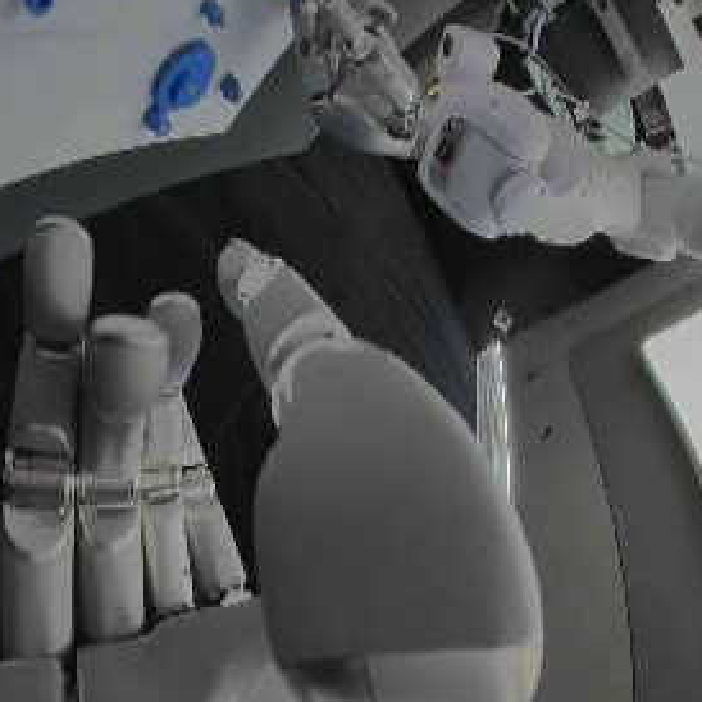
1. is the spot at (49, 126) nearer to camera compared to the spot at (526, 352)
yes
2. Which lies at the greater depth: the spot at (347, 257) or the spot at (472, 280)?
the spot at (472, 280)
3. Which is nearer in depth, the spot at (316, 170) or the spot at (224, 29)?
the spot at (224, 29)
4. What is the true 3D distance from the spot at (347, 257) to the spot at (49, 126)?
roughly 1.34 m
5. From the camera, how far is the spot at (534, 290)?
roughly 2.55 m
6. How far would I have to move to get from the spot at (472, 280) to the spot at (526, 352) in a straight line?
roughly 0.57 m
7. What is the distance between the spot at (316, 170) and the spot at (224, 29), measured point to point?
roughly 1.37 m
